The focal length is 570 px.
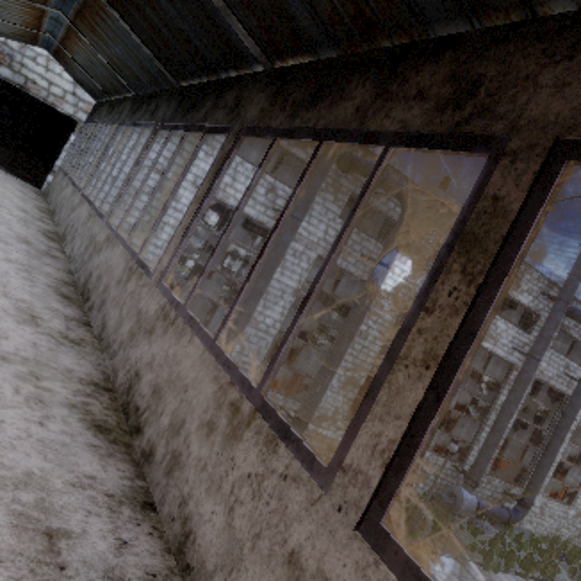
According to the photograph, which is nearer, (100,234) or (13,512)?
(13,512)

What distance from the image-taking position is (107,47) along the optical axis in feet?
29.4

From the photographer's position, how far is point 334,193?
19772 millimetres

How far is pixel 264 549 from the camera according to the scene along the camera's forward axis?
2362mm

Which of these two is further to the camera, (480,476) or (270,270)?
(480,476)

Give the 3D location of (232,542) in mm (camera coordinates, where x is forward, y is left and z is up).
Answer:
(2549, 243, -1056)

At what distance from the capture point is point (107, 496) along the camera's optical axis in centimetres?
308

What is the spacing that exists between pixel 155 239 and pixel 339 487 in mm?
16221

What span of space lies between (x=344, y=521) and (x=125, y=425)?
235cm

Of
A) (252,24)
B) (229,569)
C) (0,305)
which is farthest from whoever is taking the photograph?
(0,305)

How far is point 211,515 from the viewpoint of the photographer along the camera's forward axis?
2762 mm

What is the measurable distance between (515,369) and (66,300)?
2382 cm

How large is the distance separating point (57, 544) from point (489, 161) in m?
2.38

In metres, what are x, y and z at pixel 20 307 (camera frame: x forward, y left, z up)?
(5.26, 2.44, -0.12)

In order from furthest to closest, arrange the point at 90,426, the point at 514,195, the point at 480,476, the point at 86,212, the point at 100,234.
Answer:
the point at 480,476 → the point at 86,212 → the point at 100,234 → the point at 90,426 → the point at 514,195

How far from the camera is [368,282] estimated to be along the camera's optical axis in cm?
2014

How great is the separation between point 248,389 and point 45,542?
1073 mm

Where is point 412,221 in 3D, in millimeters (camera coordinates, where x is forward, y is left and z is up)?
(19958, -4346, 2525)

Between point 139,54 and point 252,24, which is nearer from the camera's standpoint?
point 252,24

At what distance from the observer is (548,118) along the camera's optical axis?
2.02 m

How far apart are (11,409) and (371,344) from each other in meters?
19.5

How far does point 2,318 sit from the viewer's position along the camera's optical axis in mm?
4760

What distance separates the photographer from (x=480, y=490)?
89.3 ft
